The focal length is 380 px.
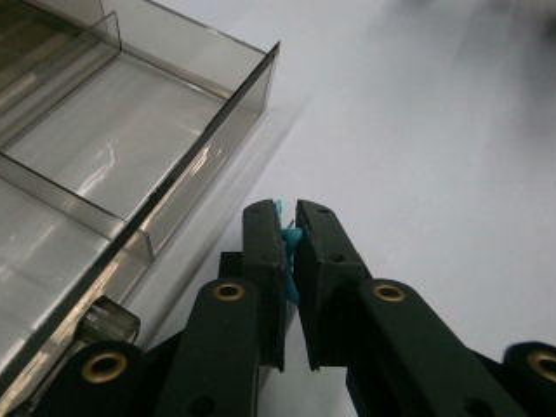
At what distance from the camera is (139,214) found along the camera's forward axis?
85 millimetres

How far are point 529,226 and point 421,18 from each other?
0.133 metres

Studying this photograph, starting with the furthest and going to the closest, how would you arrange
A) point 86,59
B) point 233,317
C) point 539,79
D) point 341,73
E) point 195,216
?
1. point 539,79
2. point 341,73
3. point 86,59
4. point 195,216
5. point 233,317

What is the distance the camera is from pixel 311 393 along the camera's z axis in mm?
98

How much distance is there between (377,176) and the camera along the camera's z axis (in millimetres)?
144

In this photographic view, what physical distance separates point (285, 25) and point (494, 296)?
151 millimetres

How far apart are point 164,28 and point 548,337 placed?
0.165 meters

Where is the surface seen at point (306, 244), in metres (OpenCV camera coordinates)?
(0.006, 0.008, 0.083)

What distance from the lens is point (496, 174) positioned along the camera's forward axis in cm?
15.5

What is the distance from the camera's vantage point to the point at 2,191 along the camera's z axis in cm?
11.1

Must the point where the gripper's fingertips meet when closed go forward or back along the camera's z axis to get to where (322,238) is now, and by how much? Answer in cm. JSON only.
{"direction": "back", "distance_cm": 3.3}

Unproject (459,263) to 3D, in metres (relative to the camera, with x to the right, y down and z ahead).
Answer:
(0.060, 0.018, 0.129)

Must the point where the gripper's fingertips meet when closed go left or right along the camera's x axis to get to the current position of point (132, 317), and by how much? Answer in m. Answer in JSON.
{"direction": "left", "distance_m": 0.035}

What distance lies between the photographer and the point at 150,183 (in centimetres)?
12.3

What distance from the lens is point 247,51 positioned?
128 mm

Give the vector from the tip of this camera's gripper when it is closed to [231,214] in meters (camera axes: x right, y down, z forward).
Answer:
(-0.017, -0.004, 0.010)

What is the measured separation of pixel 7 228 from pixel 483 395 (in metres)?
0.121

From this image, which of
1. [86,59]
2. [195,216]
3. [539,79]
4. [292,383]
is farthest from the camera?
[539,79]

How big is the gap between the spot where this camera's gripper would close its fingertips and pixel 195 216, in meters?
0.030

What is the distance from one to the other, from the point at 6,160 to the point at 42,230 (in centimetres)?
2.3

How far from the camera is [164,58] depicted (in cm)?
15.0

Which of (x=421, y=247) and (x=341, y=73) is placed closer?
(x=421, y=247)

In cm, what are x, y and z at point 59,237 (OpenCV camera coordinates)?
(-6.5, 0.9, 10.7)

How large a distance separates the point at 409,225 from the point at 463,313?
0.032 meters

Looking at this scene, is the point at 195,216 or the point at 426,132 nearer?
the point at 195,216

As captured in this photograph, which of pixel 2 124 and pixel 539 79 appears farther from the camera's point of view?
pixel 539 79

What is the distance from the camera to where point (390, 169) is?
0.147 metres
